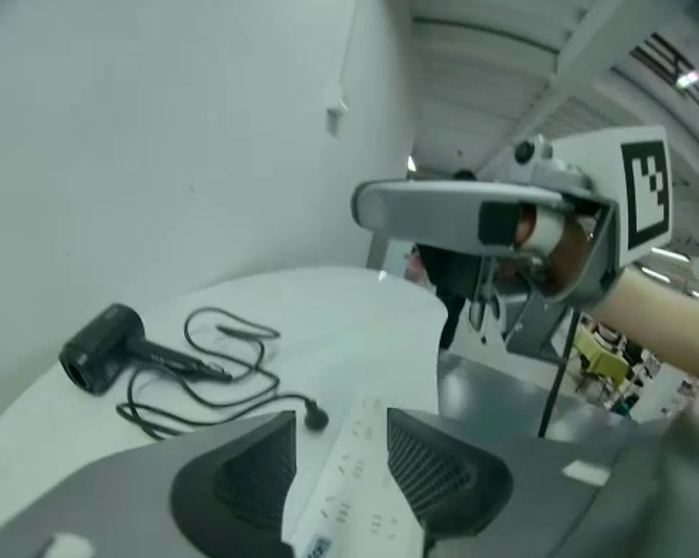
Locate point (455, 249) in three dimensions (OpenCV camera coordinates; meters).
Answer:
(0.054, -0.015, 0.103)

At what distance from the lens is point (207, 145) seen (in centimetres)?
36.3

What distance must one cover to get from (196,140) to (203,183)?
9.0 cm

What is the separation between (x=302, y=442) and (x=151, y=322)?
355 millimetres

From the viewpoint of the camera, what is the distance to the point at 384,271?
1.945 metres

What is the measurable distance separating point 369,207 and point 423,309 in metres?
0.552

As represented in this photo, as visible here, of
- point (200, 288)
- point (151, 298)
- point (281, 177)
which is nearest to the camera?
point (151, 298)

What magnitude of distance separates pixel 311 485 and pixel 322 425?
0.222ft

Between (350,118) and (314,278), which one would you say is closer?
(314,278)

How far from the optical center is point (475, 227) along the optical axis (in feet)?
0.307

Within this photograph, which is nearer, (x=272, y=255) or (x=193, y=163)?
(x=193, y=163)

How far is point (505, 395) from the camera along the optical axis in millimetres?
1391

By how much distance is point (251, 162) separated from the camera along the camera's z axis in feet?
1.609

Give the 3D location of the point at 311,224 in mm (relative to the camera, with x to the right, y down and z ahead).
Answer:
(-157, -228, 870)

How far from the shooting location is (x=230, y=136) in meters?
0.406

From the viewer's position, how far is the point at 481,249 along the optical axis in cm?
9.7

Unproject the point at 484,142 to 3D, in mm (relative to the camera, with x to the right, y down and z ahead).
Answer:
(2342, -2442, 3138)

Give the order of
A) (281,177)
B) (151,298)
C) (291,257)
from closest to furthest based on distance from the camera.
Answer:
(151,298), (281,177), (291,257)

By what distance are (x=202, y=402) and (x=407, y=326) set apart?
43.3cm

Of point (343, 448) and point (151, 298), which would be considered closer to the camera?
point (343, 448)

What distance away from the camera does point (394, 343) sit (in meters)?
0.411

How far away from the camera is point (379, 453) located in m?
0.188

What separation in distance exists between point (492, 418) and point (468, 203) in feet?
5.719
